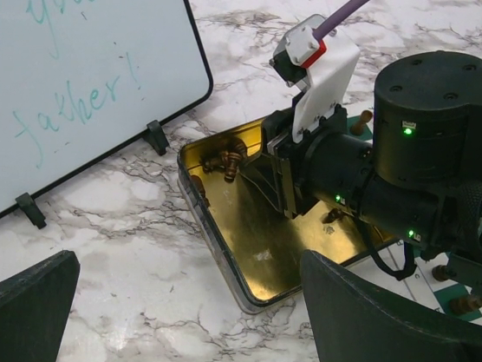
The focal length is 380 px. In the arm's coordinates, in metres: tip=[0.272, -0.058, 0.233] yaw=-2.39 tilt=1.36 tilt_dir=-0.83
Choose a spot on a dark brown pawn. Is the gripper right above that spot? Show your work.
Dark brown pawn: at (464, 304)
Going straight down, the gripper lands at: (182, 343)
Gap right in the picture ~ 0.268 m
Gap up in the picture ~ 0.032 m
Picture right, in the arm's axes = (cos(yaw), sin(yaw)) = (cos(-2.39), sin(-2.39)) = (-0.731, -0.683)
Picture up, in the arm's axes = (-sin(yaw), cos(yaw)) = (0.683, -0.731)
Move = gap right * picture right + gap up * picture up = 0.268 * (-0.731, -0.683) + 0.032 * (0.683, -0.731) = (-0.174, -0.206) m
Goal = tip + move = (0.272, -0.058) + (-0.174, -0.206) = (0.098, -0.264) m
Distance to move = sqrt((-0.174)**2 + (-0.206)**2) = 0.270 m
Lined up (within 0.02 m)? 0.270 >= 0.02, so no
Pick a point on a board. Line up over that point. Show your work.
Board: at (4, 87)
Going straight down, the gripper lands at: (182, 343)
Gap right in the picture ~ -0.162 m
Gap up in the picture ~ 0.195 m
Picture right, in the arm's axes = (cos(yaw), sin(yaw)) = (cos(-2.39), sin(-2.39)) = (-0.731, -0.683)
Picture up, in the arm's axes = (-sin(yaw), cos(yaw)) = (0.683, -0.731)
Move = gap right * picture right + gap up * picture up = -0.162 * (-0.731, -0.683) + 0.195 * (0.683, -0.731) = (0.252, -0.032) m
Goal = tip + move = (0.272, -0.058) + (0.252, -0.032) = (0.524, -0.090) m
Distance to move = sqrt(0.252**2 + (-0.032)**2) = 0.254 m
Lined up before the move (within 0.02 m)? 0.254 >= 0.02, so no
